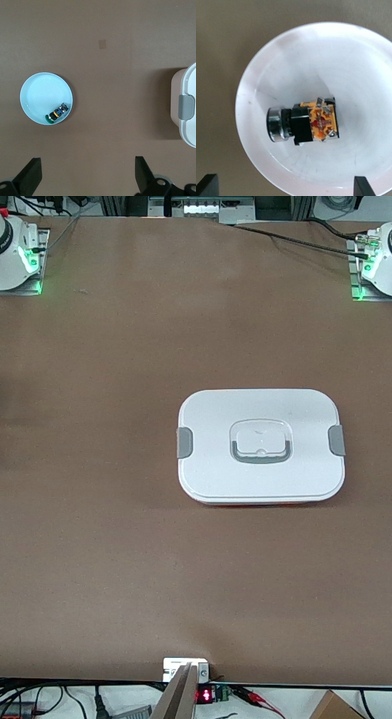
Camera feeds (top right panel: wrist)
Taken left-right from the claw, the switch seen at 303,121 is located one centimetre right.
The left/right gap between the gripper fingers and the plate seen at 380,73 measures eight centimetres right.
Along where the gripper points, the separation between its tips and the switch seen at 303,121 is five centimetres.
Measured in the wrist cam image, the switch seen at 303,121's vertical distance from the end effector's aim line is three centimetres up.
